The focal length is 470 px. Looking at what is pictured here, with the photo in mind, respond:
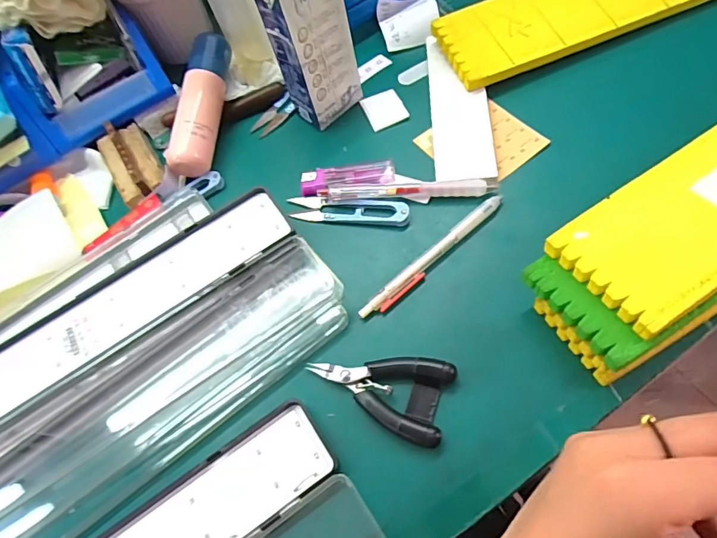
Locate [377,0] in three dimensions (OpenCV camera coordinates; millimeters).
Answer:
(20, -277, 488)

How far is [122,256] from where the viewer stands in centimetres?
39.6

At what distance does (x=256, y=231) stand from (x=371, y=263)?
9.2 centimetres

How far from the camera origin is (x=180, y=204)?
0.404m

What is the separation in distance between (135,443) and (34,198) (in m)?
0.256

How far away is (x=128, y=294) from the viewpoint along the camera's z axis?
0.350m

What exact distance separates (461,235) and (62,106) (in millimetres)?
369

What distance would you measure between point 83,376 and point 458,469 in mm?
262

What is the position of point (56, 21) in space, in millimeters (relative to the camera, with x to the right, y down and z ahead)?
(-255, -209, 399)

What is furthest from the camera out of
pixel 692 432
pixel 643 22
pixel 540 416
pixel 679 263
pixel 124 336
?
pixel 643 22

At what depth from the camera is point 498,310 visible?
1.080ft

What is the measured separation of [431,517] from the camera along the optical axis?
11.03 inches

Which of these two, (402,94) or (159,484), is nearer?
(159,484)

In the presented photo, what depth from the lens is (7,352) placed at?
1.118 feet

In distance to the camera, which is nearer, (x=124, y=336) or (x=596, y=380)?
(x=596, y=380)

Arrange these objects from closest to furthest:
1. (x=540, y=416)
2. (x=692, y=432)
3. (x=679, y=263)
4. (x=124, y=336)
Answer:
1. (x=692, y=432)
2. (x=679, y=263)
3. (x=540, y=416)
4. (x=124, y=336)

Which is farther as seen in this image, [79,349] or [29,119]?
[29,119]

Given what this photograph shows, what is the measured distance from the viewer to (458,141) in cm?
39.3

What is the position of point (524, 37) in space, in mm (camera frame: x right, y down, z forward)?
(146, -203, 415)

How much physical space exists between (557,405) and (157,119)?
432mm

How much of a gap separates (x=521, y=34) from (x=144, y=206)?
363 millimetres

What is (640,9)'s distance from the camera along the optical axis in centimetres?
41.6

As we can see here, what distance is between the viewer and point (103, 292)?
0.350 m
